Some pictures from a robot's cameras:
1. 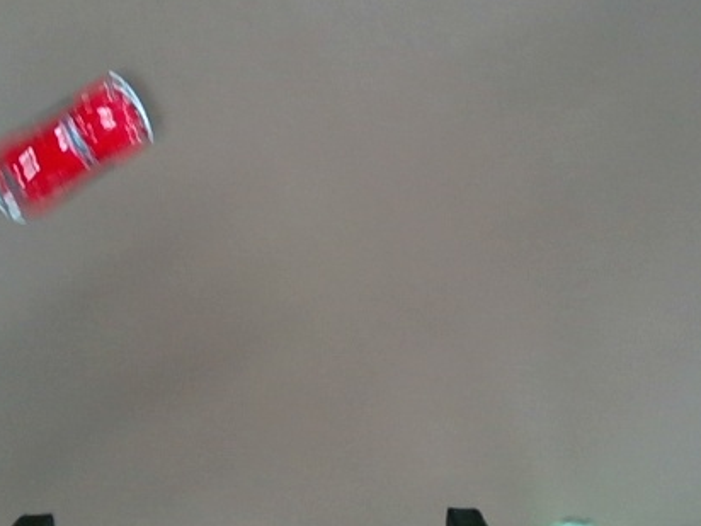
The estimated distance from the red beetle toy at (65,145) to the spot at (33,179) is 3.3 cm.
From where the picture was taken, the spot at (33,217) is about 43.7 cm away.
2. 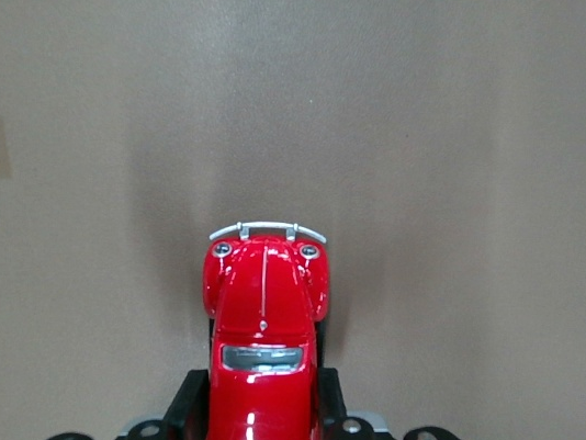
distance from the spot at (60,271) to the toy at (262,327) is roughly 8.6 cm
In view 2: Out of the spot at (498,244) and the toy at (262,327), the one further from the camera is the spot at (498,244).
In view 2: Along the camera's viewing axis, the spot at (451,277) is 16.6 cm out.
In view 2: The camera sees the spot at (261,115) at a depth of 16.0 cm.
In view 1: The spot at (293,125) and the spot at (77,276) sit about 18.7 cm from each other.
